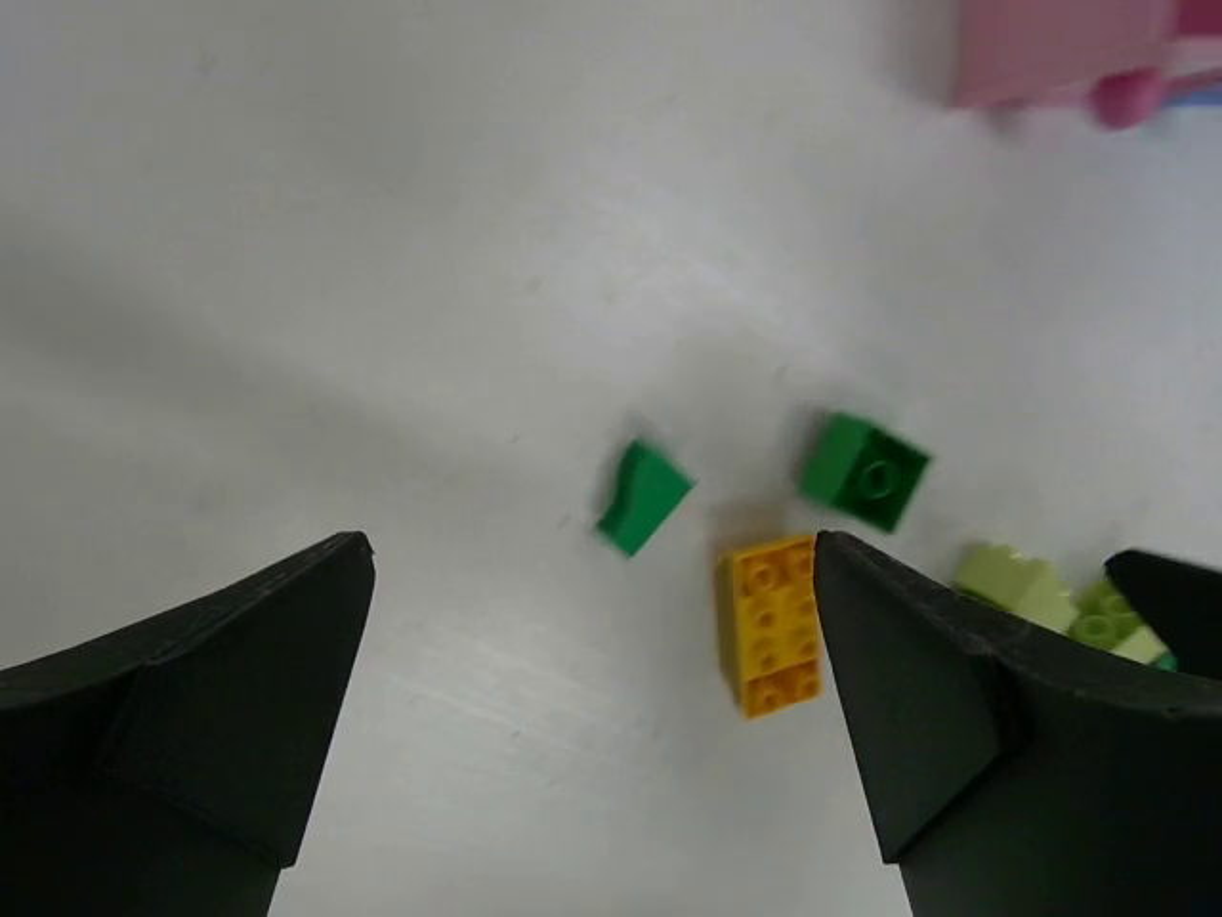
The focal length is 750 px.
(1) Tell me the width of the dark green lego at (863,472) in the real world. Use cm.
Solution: 3.7
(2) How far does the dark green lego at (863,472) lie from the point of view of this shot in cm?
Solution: 25.0
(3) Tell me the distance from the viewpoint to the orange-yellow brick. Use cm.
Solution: 24.7
